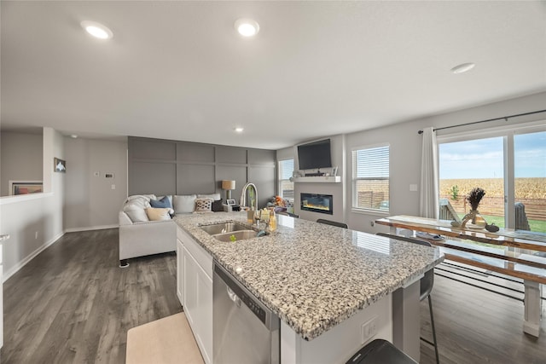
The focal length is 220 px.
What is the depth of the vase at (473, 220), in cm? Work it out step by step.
Edge pixels: (460, 222), (486, 222)
Physical span ≈ 28.8 cm
Apparent span = 486 - 460 = 26 px
Distance from the camera = focal length × physical span / apparent span = 220 × 28.8 / 26 = 243.7 cm
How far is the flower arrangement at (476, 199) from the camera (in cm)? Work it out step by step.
Edge pixels: (482, 188), (470, 209)
Physical span ≈ 26.5 cm
Apparent span = √((482 - 470)² + (209 - 188)²) = 24 px
Distance from the camera = focal length × physical span / apparent span = 220 × 26.5 / 24 = 242.9 cm
